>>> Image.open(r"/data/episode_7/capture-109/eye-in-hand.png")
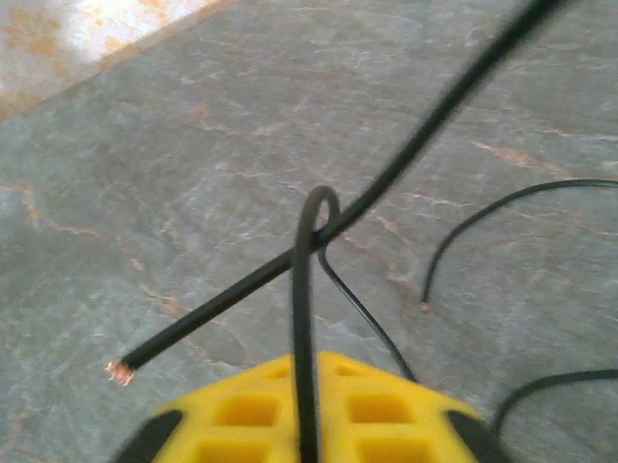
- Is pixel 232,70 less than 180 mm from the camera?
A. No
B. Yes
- A
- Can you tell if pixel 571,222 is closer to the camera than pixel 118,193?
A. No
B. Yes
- B
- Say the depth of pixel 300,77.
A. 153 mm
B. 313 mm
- B
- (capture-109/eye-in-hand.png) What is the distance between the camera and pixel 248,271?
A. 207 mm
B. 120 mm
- A
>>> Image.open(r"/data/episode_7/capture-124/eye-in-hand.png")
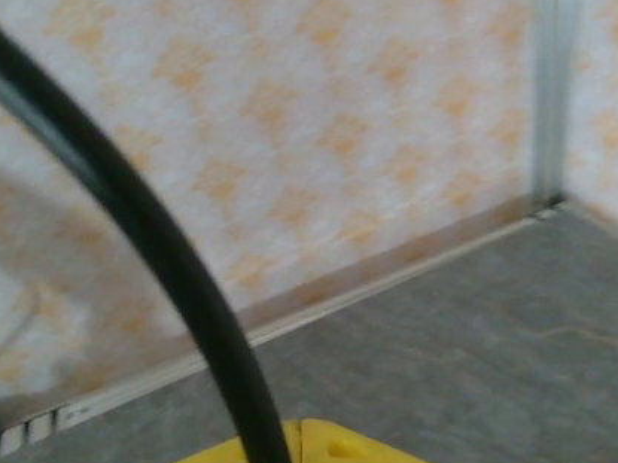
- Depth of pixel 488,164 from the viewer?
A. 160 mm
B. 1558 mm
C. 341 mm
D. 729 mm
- D
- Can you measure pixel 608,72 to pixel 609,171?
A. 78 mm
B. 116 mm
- B
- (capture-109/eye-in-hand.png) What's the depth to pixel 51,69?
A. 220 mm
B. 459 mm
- B
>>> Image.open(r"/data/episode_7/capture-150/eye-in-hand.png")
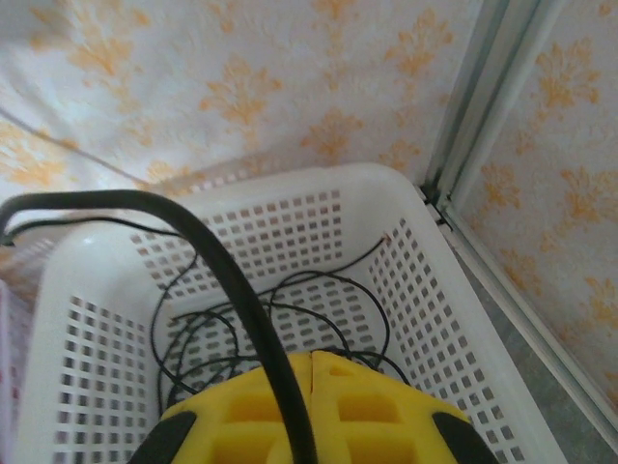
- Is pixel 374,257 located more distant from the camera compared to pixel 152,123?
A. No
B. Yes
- B
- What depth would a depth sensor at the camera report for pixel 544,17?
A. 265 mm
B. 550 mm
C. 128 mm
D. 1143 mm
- A
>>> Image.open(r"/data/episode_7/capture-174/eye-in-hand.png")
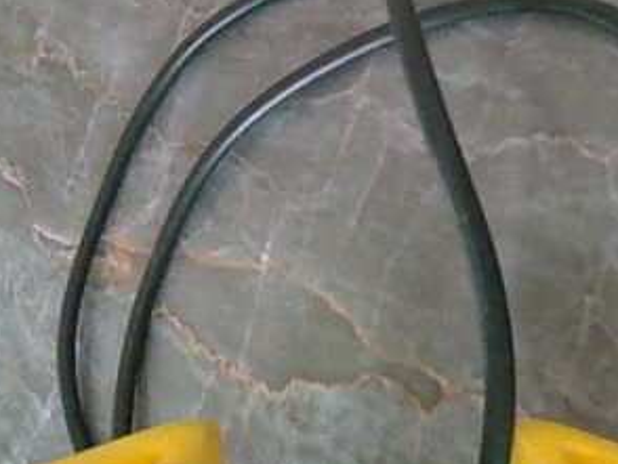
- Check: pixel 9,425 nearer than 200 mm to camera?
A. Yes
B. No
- A
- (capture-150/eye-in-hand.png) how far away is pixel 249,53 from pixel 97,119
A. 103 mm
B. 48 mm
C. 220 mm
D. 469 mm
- A
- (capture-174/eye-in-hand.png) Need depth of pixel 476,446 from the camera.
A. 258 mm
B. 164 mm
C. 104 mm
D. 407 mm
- C
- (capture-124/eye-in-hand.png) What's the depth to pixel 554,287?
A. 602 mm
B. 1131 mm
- A
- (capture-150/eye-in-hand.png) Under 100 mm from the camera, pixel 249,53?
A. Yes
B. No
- B
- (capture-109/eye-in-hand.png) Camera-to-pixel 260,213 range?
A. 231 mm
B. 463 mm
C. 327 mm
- A
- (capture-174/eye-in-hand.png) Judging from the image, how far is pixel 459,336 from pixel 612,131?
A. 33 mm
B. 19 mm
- A
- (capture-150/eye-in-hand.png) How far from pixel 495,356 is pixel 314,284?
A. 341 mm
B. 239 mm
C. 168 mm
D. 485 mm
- C
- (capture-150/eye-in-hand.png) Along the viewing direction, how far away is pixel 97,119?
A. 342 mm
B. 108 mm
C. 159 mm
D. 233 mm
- D
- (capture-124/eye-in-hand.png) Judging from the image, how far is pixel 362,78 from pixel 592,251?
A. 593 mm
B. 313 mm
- B
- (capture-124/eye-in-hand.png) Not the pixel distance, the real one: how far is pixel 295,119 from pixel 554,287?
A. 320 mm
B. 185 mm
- A
